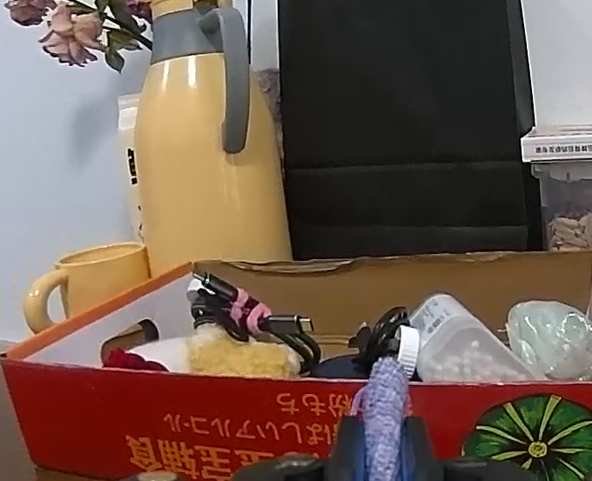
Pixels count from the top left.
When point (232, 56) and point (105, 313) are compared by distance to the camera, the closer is point (105, 313).
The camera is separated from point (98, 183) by 0.984 m.
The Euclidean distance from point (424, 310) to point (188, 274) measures 0.236 m.
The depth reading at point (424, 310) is 0.361 m.
